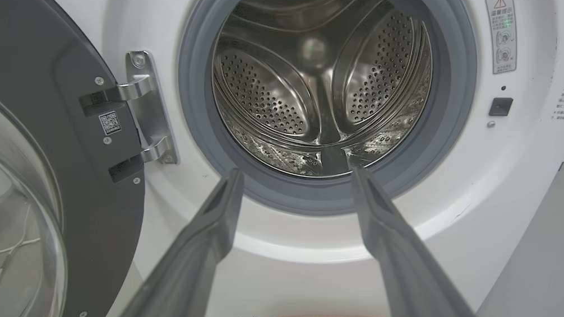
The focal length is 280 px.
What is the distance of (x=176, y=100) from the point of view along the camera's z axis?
340 mm

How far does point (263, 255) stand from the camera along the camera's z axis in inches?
17.22

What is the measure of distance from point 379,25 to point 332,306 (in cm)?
61.1

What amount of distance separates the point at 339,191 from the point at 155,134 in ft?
0.873

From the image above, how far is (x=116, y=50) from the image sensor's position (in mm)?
306

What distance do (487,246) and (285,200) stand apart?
319mm

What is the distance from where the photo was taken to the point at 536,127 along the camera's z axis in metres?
0.296

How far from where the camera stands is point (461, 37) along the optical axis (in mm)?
271

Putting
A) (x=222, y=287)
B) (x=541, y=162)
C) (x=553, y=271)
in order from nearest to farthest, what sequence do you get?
(x=541, y=162) < (x=222, y=287) < (x=553, y=271)

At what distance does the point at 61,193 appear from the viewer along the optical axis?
262 mm

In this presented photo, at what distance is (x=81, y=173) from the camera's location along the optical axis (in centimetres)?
27.2

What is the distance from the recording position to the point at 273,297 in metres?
0.494

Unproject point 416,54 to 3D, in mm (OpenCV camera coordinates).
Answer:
(332, -258, 659)

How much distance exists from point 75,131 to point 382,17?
623 millimetres

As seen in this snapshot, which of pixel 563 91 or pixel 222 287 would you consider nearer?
pixel 563 91

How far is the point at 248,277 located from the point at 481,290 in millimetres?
414

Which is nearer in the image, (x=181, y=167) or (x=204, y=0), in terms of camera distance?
(x=204, y=0)

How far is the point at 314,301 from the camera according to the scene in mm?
492

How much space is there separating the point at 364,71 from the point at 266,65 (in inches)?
9.65

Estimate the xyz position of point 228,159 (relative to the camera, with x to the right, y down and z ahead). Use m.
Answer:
(-0.071, 0.001, 0.377)

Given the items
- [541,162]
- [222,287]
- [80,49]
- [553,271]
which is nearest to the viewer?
[80,49]

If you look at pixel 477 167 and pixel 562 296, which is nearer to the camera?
pixel 477 167

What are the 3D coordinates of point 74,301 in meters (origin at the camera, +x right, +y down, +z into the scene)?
(-0.212, 0.146, 0.290)
